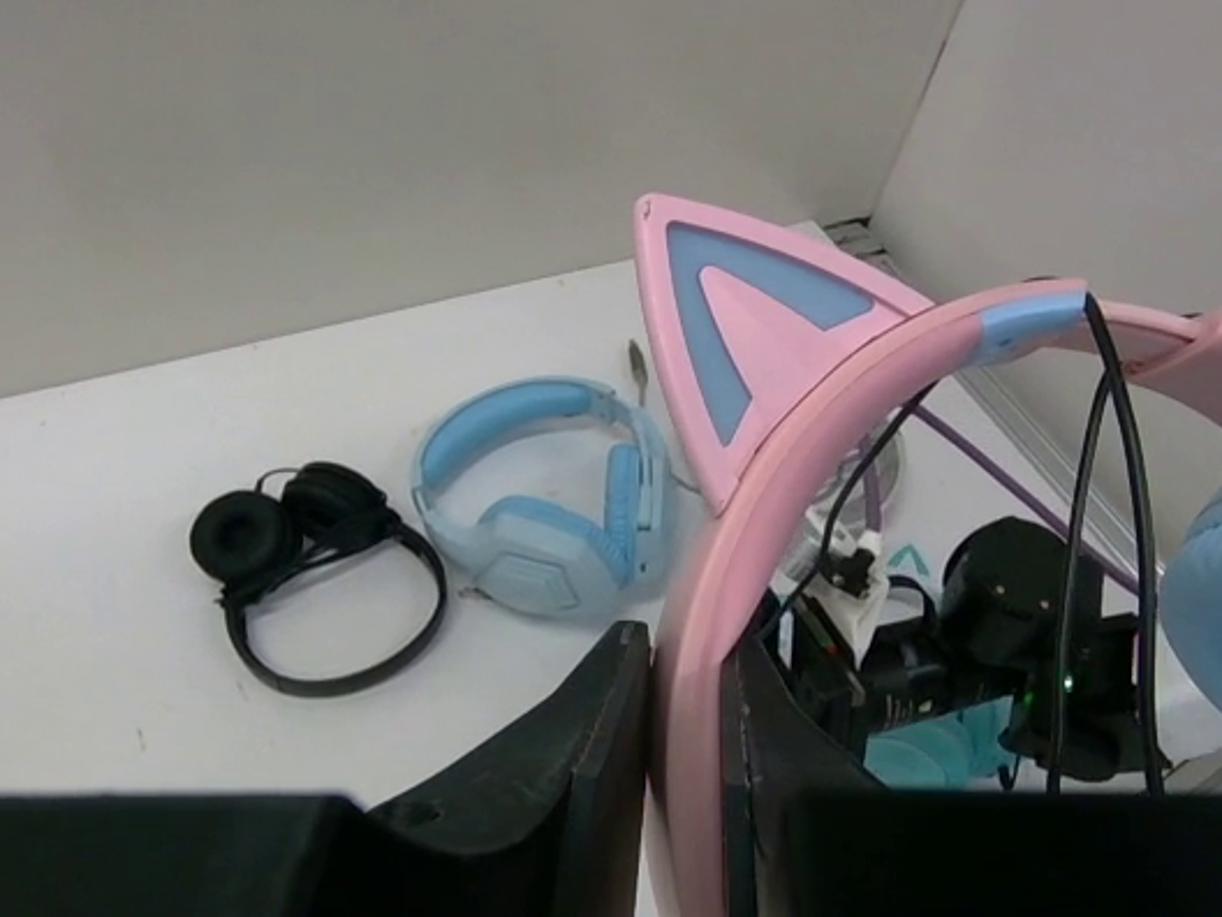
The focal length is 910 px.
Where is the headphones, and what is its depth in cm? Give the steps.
Pixel: (251, 538)
Opposite edges: (227, 623), (418, 534)
Size in the image = √((418 - 227)² + (623 - 534)²) = 211 px
Real size ≈ 14.2 cm
Distance from the camera = focal length × real size / size in the image = 910 × 14.2 / 211 = 61.2 cm
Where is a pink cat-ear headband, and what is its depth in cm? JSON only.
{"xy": [785, 341], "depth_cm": 14.2}
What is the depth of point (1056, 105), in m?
0.853
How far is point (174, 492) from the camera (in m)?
0.684
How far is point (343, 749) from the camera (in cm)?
60.7
